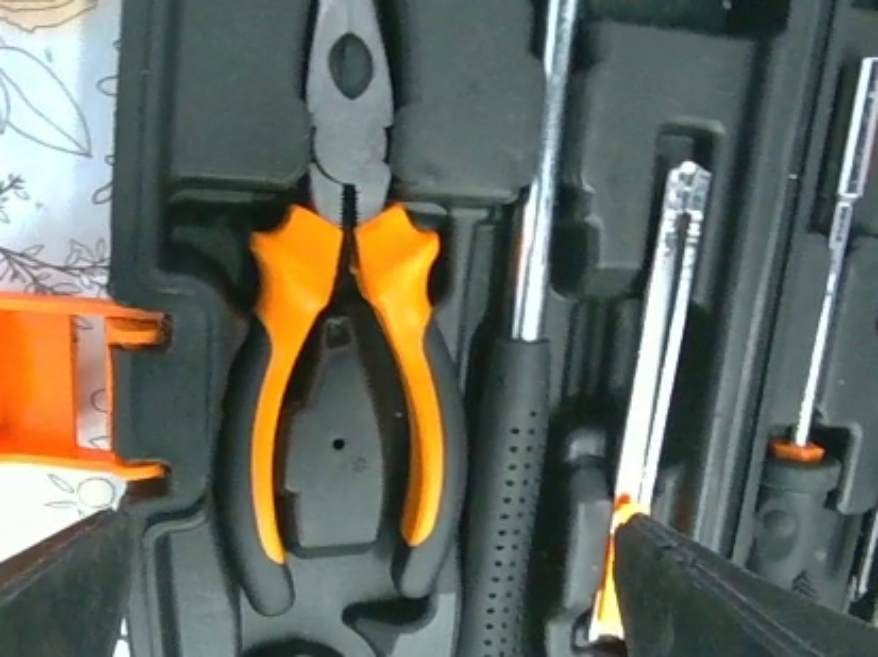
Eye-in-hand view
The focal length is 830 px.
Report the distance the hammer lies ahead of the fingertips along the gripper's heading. 4cm.
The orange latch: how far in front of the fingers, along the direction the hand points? 4cm.
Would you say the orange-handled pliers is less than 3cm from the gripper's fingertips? No.
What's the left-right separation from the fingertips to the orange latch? Left 8cm.
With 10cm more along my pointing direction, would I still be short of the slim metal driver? No.
